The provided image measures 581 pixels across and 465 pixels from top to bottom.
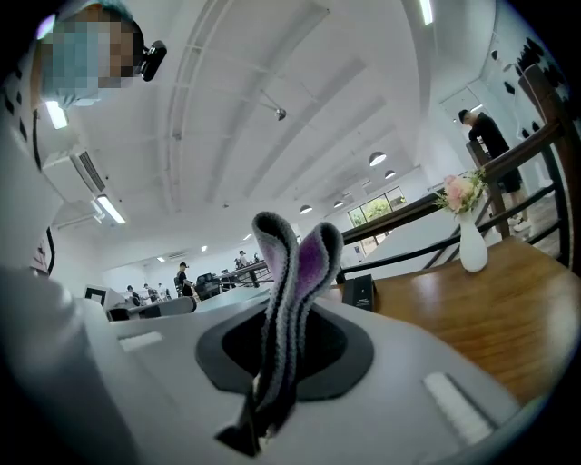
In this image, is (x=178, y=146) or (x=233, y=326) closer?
(x=233, y=326)

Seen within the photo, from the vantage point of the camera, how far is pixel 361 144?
14.289ft

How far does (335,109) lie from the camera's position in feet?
9.738

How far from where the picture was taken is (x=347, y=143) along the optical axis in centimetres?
426.2

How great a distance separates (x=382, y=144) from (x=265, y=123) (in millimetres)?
4530

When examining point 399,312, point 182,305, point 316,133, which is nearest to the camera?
point 182,305

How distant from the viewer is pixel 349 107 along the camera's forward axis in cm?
293.7

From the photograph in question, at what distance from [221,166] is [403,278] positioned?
15.217 ft

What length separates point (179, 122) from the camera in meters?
1.871

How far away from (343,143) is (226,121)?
3790mm

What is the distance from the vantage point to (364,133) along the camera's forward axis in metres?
3.848

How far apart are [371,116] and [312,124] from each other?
1930mm

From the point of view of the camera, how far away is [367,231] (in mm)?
740

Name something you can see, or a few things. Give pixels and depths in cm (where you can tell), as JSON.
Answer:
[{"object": "cloth", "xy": [295, 264]}, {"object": "telephone", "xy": [360, 291], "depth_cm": 58.2}]

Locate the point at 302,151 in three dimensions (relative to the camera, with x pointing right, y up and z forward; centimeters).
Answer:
(51.3, 273.2, 439.8)

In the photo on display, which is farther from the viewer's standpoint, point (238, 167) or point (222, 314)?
point (238, 167)

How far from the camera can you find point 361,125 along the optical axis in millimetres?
3494

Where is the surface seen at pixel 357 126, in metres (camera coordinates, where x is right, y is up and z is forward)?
(2.202, 3.288, 3.523)
